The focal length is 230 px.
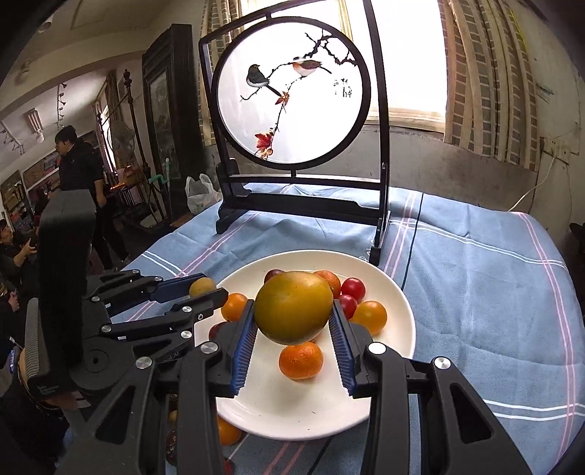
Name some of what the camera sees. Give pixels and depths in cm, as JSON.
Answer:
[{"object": "plate", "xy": [399, 329], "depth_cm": 21.4}, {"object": "larger green-yellow fruit", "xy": [293, 310], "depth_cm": 9.5}]

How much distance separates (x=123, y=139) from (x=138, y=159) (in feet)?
0.941

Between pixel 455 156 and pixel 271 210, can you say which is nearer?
pixel 271 210

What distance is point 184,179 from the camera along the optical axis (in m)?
1.431

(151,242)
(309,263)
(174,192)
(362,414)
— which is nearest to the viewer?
(362,414)

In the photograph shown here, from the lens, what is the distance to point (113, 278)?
14.7cm

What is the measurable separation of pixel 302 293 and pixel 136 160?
2.480 meters

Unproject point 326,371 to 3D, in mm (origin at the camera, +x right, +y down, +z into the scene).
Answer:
(33, 126, 206)

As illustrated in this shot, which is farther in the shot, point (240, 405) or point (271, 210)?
point (271, 210)

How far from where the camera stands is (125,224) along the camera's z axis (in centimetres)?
252.8

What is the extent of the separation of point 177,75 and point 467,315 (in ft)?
5.811

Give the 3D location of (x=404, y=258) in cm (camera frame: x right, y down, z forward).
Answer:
(18.2, 1.6, 33.9)

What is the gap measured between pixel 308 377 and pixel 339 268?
0.158 meters

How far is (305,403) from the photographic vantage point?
179 mm

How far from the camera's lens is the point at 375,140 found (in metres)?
0.893

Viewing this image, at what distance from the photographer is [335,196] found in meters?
0.540

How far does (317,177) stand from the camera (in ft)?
1.279

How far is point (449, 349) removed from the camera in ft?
0.640
